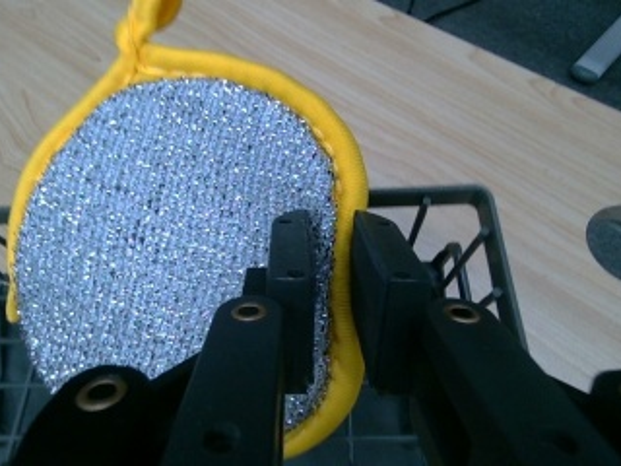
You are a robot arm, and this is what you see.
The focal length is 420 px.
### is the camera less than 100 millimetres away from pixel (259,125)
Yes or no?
no

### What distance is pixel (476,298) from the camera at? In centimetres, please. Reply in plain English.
The range from the camera to pixel (476,298) is 23.2 centimetres.

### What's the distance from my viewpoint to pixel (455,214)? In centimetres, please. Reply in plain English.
From where the picture was taken, pixel (455,214) is about 25.3 centimetres away.

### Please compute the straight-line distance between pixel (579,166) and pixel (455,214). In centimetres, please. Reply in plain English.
Between pixel (579,166) and pixel (455,214), the distance is 9.1 centimetres.

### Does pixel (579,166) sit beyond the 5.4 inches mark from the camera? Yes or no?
yes

